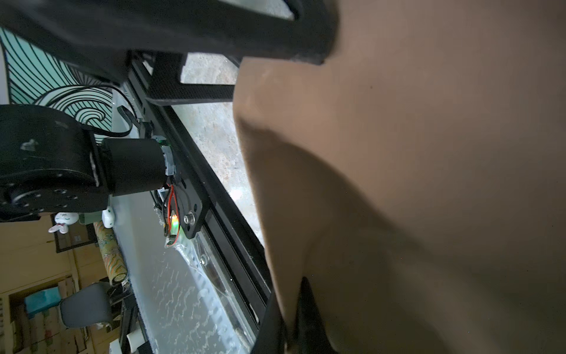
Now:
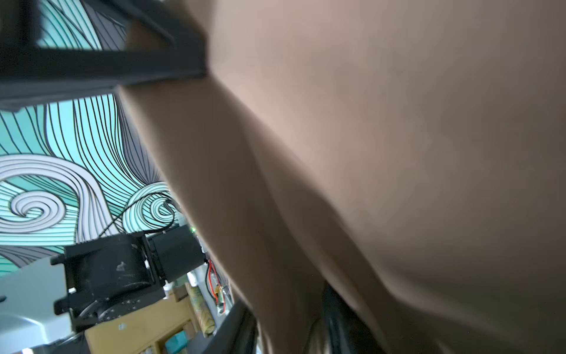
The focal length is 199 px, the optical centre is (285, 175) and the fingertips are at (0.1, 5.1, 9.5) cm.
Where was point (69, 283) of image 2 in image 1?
out of view
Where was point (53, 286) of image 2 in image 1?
out of view
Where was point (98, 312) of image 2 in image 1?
[12, 194]
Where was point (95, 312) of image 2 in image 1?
[6, 193]
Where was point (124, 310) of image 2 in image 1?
[50, 205]
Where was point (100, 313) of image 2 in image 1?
[16, 196]
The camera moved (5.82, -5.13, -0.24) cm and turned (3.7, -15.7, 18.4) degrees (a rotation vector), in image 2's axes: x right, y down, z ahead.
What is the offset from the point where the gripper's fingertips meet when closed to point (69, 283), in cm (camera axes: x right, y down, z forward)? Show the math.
Same point in image 1: out of view, so can't triangulate
Estimated depth ≈ 20.5 cm
Right of the camera ≈ -22.4 cm
Down from the camera ≈ 10.4 cm
Offset = (right, down, depth) − fingertips = (-22.4, 10.4, 20.5) − (0.1, 5.1, 9.5) = (-22.5, 5.3, 11.0) cm
If I closed now, would that point be between the fingertips? no
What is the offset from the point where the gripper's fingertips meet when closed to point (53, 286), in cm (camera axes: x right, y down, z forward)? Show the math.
Same point in image 1: out of view, so can't triangulate
Estimated depth ≈ 19.7 cm
Right of the camera ≈ -23.1 cm
Down from the camera ≈ 10.2 cm
Offset = (right, down, depth) − fingertips = (-23.1, 10.2, 19.7) − (0.1, 5.1, 9.5) = (-23.2, 5.1, 10.2) cm
If I closed now, would that point be between the fingertips? no
